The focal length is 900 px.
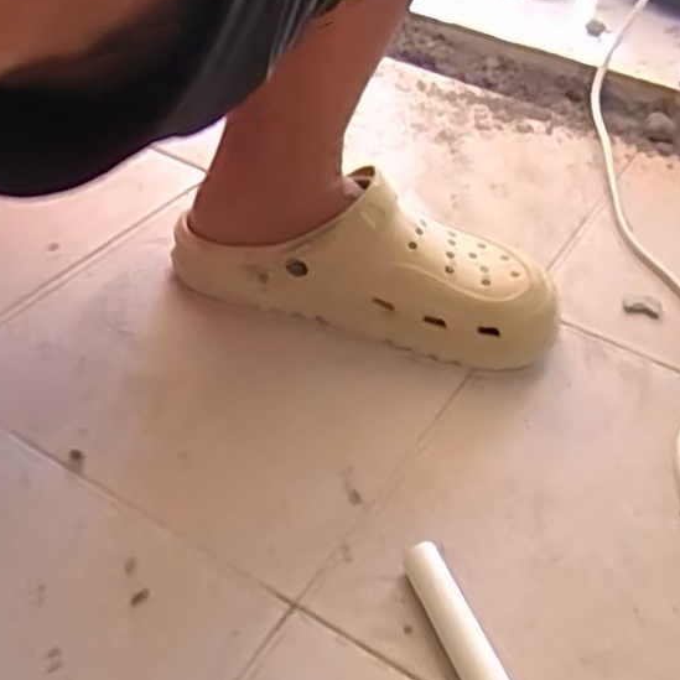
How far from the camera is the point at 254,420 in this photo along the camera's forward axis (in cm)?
58.1

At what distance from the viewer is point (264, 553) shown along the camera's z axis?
1.682 ft

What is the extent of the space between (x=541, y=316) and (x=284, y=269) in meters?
0.178

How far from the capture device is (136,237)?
2.337 feet

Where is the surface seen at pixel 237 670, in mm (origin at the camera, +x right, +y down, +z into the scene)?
(-50, 162, 463)

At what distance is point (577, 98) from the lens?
0.918 metres

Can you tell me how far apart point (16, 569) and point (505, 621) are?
0.852 ft

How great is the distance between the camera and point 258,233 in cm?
62.7

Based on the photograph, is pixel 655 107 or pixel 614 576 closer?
pixel 614 576

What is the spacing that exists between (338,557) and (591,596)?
14.0cm

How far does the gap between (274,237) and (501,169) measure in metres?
0.284

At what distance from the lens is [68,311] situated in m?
0.652

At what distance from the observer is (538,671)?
469mm

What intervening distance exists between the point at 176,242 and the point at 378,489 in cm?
25.6

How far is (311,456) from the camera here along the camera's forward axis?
565 millimetres

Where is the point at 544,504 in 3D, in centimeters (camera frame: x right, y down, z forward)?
(12.2, 9.7, 53.9)

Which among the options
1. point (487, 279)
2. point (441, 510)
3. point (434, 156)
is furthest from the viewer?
point (434, 156)

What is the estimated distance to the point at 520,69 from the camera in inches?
37.33

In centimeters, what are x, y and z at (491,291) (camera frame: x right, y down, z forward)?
(10.1, -3.2, 59.6)

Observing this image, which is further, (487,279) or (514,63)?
(514,63)

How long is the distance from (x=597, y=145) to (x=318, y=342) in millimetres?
380

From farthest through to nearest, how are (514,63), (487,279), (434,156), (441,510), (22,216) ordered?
(514,63), (434,156), (22,216), (487,279), (441,510)
